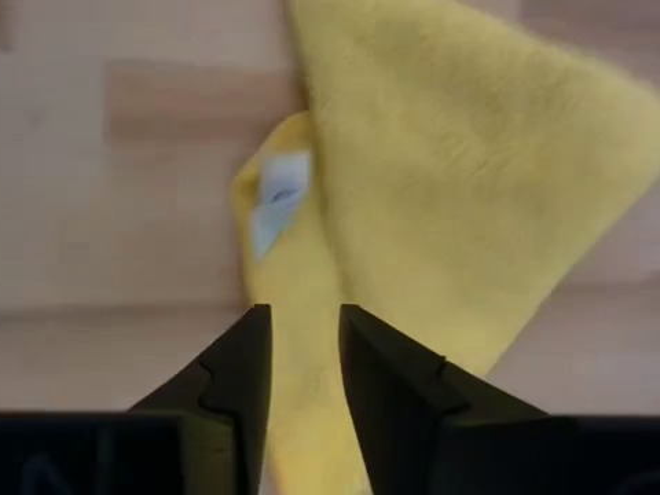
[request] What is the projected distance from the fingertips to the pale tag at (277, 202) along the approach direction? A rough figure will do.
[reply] 8 centimeters
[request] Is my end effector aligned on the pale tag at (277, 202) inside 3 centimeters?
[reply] Yes
